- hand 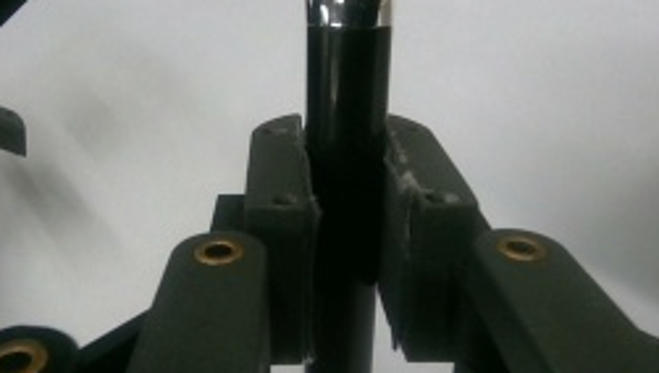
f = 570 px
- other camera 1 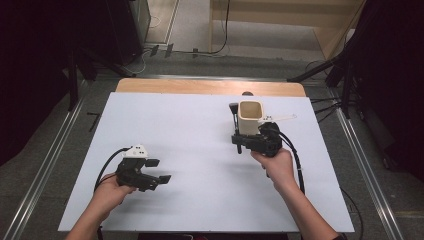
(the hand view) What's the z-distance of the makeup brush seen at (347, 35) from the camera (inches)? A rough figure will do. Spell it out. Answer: Three inches
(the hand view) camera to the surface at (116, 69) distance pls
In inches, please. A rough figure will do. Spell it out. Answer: Fourteen inches
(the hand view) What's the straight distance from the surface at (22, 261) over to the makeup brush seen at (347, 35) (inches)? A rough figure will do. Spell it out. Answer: Eleven inches
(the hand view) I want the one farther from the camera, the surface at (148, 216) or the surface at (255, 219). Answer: The surface at (148, 216)
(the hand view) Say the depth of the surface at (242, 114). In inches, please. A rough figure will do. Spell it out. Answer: Eleven inches
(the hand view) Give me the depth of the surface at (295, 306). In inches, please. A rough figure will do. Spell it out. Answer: Three inches
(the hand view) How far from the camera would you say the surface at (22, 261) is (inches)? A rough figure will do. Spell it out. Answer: Twelve inches
